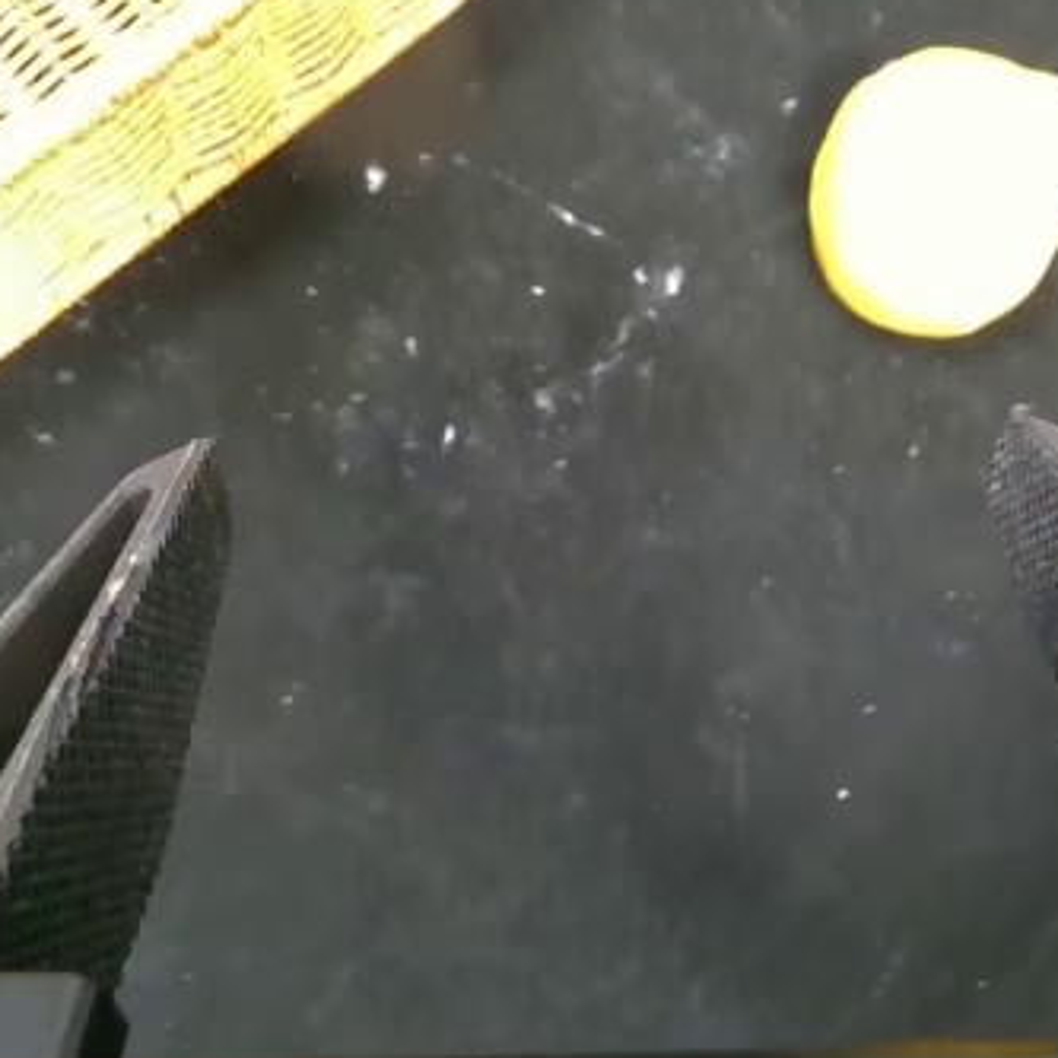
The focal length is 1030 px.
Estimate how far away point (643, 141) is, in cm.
30.4
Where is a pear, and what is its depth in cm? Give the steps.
Pixel: (951, 192)
Edge pixels: (881, 328), (1001, 58)
Size in the image = sqrt((1001 - 881)^2 + (328 - 58)^2) = 295 px
Real size ≈ 7.5 cm
Depth = focal length * real size / size in the image = 1030 * 7.5 / 295 = 26.2 cm
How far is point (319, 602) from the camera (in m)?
0.272
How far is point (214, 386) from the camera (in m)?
0.281
